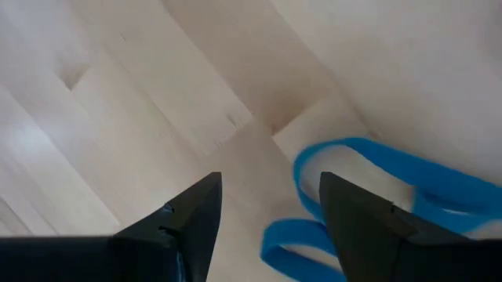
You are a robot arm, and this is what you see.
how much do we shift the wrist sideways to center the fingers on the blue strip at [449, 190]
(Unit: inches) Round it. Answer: 4 in to the right.
